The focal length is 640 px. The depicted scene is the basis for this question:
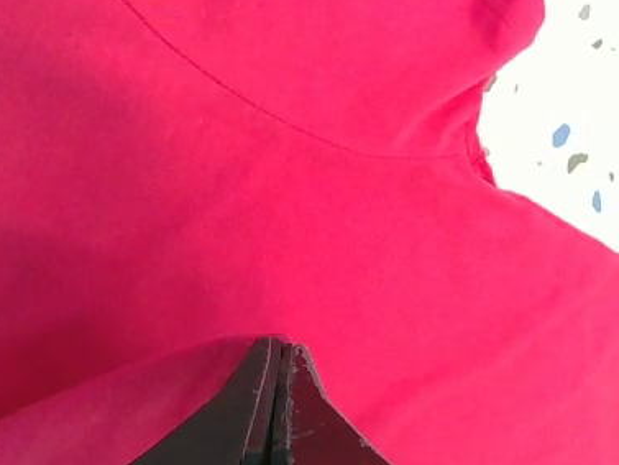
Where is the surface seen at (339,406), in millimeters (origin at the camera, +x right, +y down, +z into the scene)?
(13, 79, 288)

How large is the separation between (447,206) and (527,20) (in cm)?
8.7

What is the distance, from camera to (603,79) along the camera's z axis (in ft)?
1.14

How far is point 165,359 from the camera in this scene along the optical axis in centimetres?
23.0

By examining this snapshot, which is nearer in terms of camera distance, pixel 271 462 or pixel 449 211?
pixel 271 462

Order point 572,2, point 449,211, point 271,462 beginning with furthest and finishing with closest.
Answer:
1. point 572,2
2. point 449,211
3. point 271,462

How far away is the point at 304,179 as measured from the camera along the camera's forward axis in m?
0.25

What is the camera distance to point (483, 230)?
1.014 ft

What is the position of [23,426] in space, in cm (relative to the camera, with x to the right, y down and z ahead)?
(-9.0, 6.1, 20.0)

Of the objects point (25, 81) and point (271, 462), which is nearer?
point (271, 462)

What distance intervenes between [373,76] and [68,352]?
0.502 feet

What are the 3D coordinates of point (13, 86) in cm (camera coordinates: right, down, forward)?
(-8.7, -4.3, 18.8)

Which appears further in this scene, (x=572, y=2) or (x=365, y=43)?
(x=572, y=2)

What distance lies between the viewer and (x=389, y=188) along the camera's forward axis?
0.897ft

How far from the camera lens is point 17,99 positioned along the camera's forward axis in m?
0.19

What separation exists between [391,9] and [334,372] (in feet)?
0.50

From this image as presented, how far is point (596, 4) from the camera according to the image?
1.084 ft

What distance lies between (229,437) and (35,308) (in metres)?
0.14

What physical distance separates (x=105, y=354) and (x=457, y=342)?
0.18 metres

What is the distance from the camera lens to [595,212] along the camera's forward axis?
1.209ft

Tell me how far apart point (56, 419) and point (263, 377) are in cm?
12.0

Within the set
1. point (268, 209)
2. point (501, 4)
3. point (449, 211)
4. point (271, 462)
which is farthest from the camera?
point (449, 211)

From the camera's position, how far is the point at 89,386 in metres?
0.21
